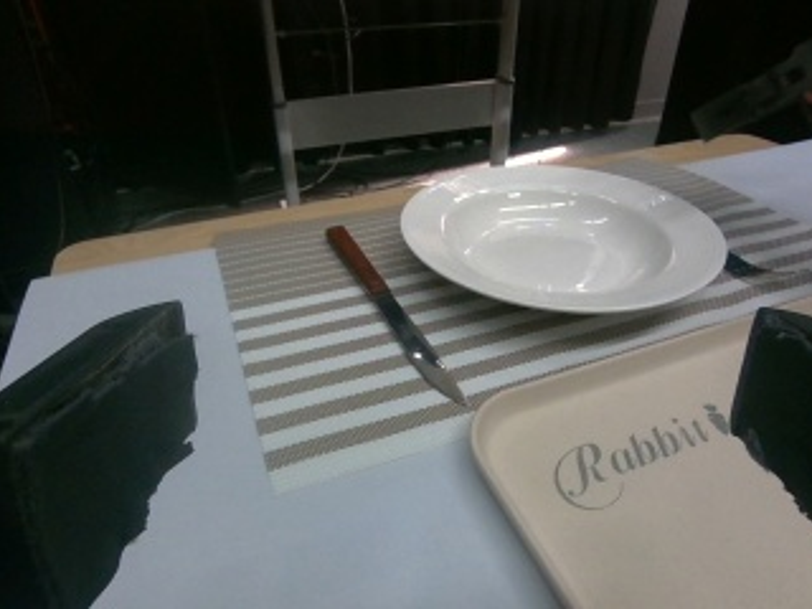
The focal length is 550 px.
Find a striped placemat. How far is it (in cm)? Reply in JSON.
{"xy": [348, 412], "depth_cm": 28.0}
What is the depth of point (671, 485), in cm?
23.9
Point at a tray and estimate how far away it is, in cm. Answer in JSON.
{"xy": [658, 526], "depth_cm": 22.3}
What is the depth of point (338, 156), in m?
2.211
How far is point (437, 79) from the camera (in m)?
2.191
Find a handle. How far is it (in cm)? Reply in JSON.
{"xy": [356, 262], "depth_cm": 38.9}
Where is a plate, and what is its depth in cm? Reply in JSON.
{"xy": [569, 239], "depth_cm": 41.7}
